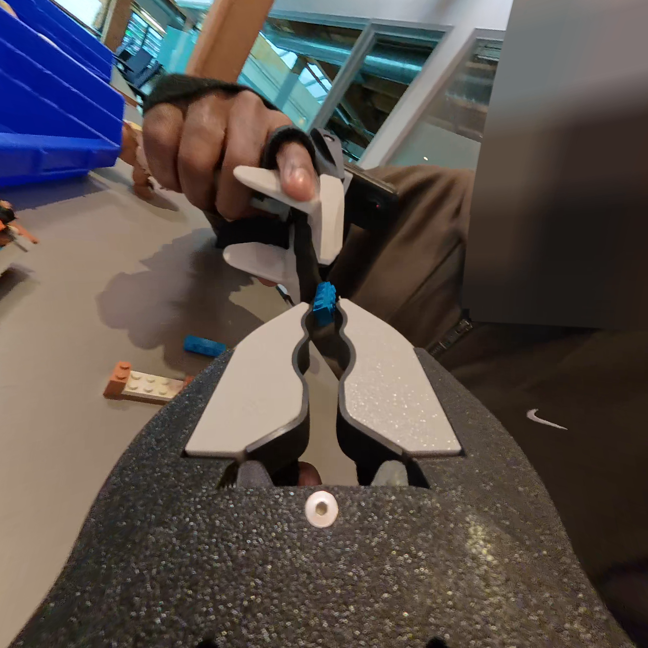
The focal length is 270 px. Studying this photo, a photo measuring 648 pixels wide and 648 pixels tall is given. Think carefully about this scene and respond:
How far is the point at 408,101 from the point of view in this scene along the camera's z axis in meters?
2.074

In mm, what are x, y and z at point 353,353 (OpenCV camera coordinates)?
(10, 10, 93)

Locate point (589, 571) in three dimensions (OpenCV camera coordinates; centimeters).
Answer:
(19.1, 17.9, 19.6)

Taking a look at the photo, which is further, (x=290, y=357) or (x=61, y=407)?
(x=61, y=407)

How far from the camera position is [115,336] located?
18.7 cm

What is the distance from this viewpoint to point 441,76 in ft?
6.370

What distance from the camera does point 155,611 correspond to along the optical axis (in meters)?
0.039

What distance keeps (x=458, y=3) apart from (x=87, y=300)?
305.6 cm

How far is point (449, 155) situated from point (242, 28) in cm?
156.8

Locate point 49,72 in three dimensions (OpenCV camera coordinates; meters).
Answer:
(-0.288, -0.264, 0.285)

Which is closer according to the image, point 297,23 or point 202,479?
point 202,479

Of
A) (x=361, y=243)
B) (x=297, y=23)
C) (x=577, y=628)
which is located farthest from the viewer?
(x=297, y=23)

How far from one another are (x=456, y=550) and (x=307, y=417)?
0.132 feet

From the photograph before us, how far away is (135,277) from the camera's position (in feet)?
0.818

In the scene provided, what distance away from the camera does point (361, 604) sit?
0.039 meters

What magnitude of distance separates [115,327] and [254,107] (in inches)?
6.90

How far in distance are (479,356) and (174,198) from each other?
0.522 meters

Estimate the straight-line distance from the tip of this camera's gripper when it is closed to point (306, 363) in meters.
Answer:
0.044

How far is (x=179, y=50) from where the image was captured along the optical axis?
427.5 cm

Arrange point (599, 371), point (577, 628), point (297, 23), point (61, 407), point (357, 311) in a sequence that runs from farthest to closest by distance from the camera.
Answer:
point (297, 23), point (599, 371), point (61, 407), point (357, 311), point (577, 628)

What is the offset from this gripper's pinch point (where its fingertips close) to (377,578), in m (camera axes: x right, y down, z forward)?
(0.009, 0.048, -0.102)

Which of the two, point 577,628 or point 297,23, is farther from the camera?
point 297,23

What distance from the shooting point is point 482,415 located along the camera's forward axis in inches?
2.82

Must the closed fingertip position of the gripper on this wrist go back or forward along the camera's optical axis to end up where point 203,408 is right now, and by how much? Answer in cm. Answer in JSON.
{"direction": "back", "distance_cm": 7.0}

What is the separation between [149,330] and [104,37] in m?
6.102

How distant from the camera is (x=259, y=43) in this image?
155.69 inches

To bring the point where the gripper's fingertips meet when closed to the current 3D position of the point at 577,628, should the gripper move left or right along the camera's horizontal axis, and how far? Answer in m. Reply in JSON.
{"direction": "right", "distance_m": 0.036}
